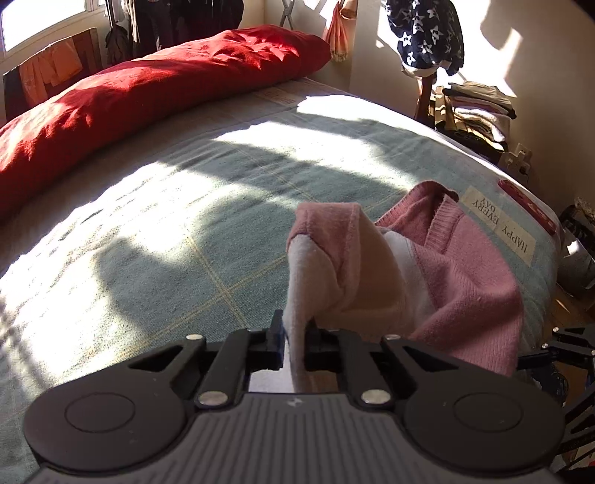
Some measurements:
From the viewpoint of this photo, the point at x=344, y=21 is 1399mm away.
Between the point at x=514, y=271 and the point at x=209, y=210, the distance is 435mm.
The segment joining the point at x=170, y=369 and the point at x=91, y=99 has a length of 676mm.
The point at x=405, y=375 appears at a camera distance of 71mm.
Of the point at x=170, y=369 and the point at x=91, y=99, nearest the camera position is the point at x=170, y=369.
